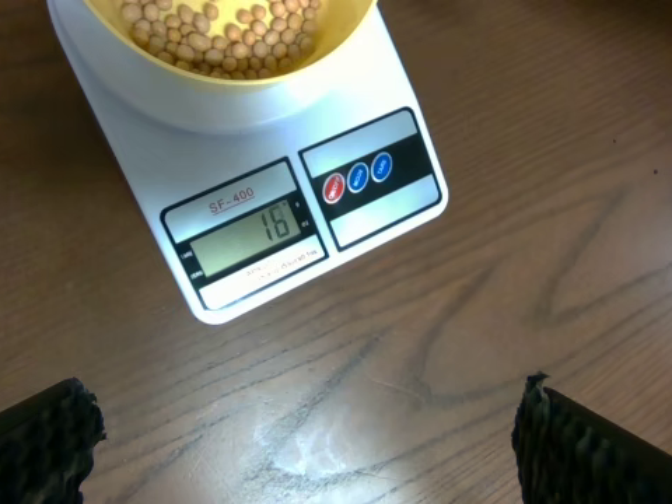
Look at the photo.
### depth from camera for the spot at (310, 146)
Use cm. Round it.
Around 23 cm.

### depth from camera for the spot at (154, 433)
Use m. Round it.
Somewhere near 0.22 m.

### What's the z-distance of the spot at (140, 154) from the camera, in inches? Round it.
The spot at (140, 154) sits about 8 in away.

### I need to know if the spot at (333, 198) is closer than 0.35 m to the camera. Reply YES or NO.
YES

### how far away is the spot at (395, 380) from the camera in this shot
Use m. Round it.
0.26 m or so.

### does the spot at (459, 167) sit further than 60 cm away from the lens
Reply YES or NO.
NO

